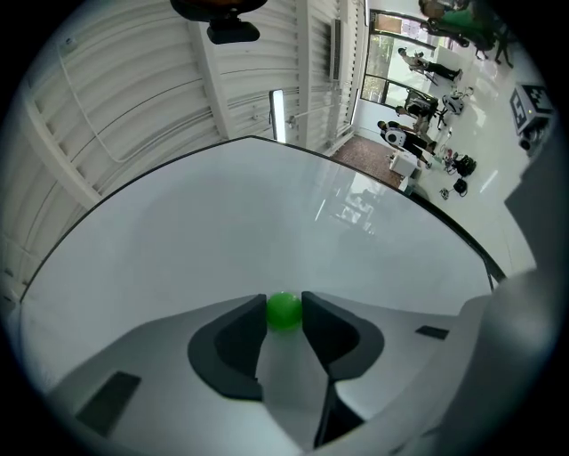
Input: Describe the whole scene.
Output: A gripper with dark fingers holds a small round green object over a smooth white surface. Behind it is a bright room with a white ribbed ceiling or wall, large windows and several people in the background.
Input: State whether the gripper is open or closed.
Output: The gripper is closed on a small object.
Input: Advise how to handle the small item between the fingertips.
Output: Grip it gently and steadily.
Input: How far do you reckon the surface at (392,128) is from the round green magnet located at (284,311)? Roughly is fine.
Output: Approx. 428 centimetres
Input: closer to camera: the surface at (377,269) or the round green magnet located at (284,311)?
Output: The round green magnet located at (284,311)
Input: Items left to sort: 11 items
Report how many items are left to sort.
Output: 11 items
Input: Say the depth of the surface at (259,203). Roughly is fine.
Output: Approx. 21 centimetres
